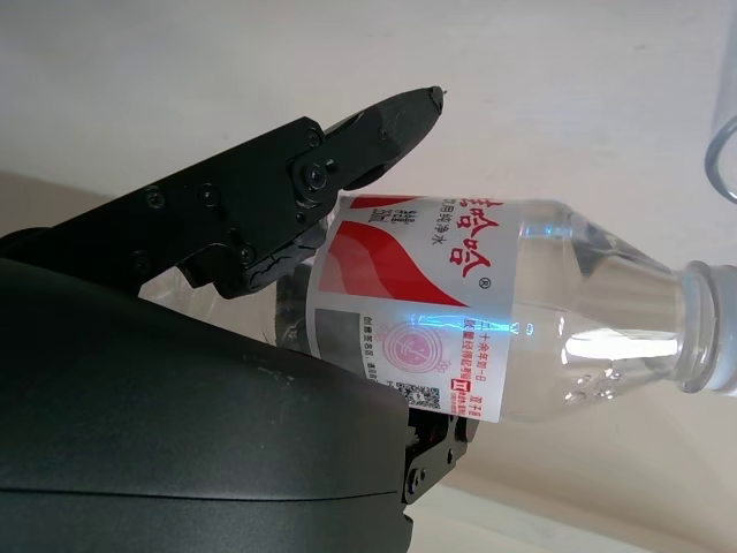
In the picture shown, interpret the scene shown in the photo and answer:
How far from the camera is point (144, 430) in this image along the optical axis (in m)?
0.05

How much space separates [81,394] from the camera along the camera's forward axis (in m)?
0.05

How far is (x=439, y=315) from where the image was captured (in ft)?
0.30

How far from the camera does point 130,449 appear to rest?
5.1 centimetres

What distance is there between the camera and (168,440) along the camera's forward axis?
5.4 cm

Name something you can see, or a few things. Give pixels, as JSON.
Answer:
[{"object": "bottle", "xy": [494, 330]}]

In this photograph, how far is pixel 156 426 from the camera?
0.05m
